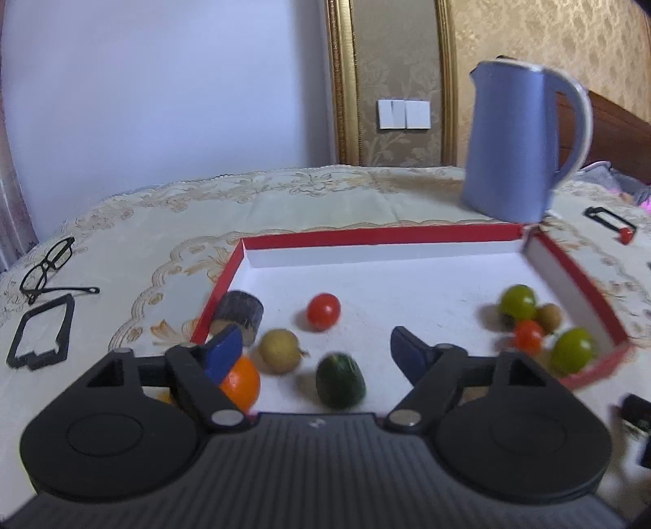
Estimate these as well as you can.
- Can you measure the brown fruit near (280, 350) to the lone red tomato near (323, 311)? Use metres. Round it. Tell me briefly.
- Approximately 0.05 meters.
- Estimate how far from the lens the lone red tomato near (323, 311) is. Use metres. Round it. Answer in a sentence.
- It's 0.22 meters away.
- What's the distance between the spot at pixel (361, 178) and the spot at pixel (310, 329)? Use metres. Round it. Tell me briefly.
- ~0.40 meters
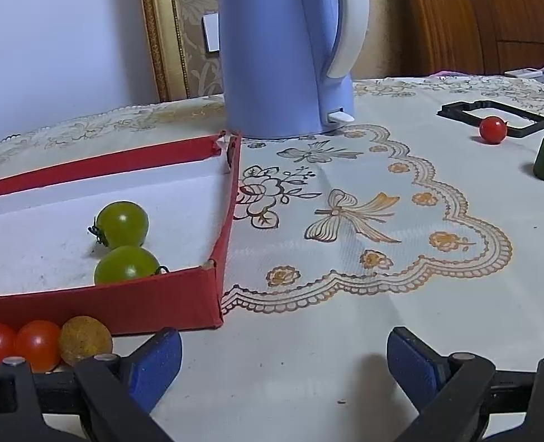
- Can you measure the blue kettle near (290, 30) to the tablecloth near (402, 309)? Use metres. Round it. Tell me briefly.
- Approximately 0.30 meters.
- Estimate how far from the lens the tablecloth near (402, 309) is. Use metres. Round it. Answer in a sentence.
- It's 0.19 meters away.
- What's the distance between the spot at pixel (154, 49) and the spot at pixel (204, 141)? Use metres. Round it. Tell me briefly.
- ~0.64 meters
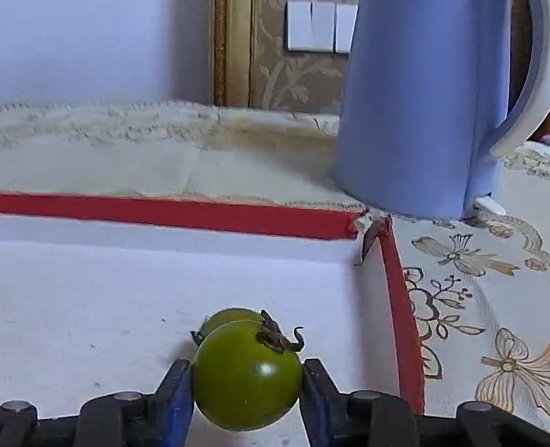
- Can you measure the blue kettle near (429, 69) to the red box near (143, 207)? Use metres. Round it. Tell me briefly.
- Approximately 0.23 meters.
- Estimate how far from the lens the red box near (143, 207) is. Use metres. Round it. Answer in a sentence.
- It's 0.31 meters away.
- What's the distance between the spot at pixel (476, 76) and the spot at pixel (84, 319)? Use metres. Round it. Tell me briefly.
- ~0.31 meters
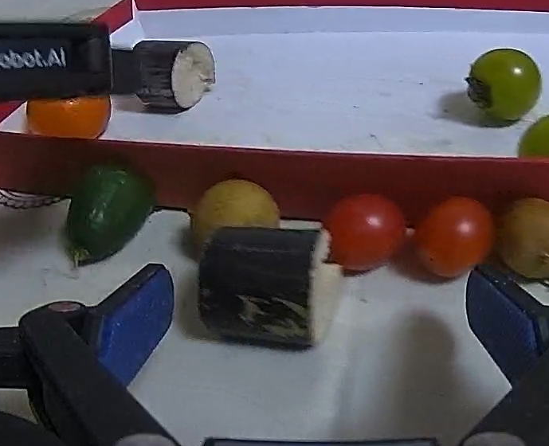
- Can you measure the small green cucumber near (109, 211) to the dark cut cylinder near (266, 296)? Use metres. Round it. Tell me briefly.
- Approximately 0.08 meters.
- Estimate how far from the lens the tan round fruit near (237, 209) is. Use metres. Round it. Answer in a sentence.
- It's 0.20 meters away.
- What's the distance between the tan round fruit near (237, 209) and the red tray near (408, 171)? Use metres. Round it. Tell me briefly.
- ~0.06 meters
